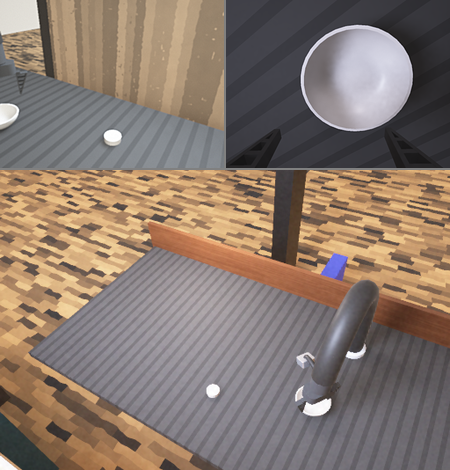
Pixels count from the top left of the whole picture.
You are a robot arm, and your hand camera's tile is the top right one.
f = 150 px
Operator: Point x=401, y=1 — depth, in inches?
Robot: 6.0
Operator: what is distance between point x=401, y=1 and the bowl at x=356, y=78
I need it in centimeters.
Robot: 9.3
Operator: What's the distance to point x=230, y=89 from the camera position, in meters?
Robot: 0.191
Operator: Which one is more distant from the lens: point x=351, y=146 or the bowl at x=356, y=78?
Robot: point x=351, y=146
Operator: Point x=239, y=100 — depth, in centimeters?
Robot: 19.6
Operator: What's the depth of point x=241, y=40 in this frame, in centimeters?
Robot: 17.0
